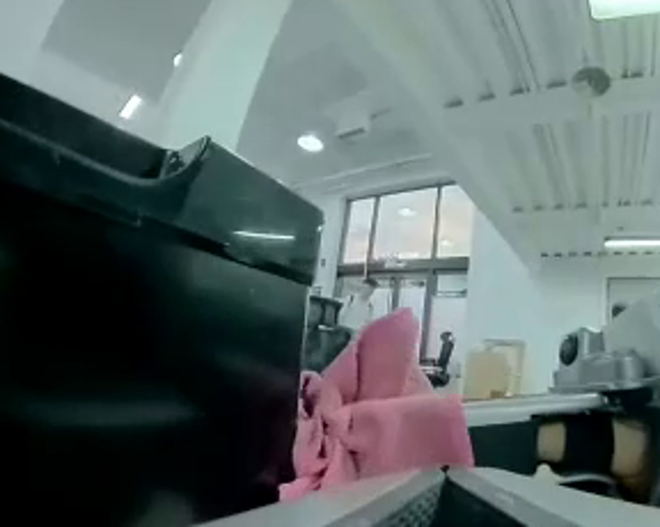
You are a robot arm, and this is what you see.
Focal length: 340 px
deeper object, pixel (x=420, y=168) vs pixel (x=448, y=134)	pixel (x=420, y=168)
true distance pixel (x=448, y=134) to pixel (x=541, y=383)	4.21 m
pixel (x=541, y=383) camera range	4.42 m
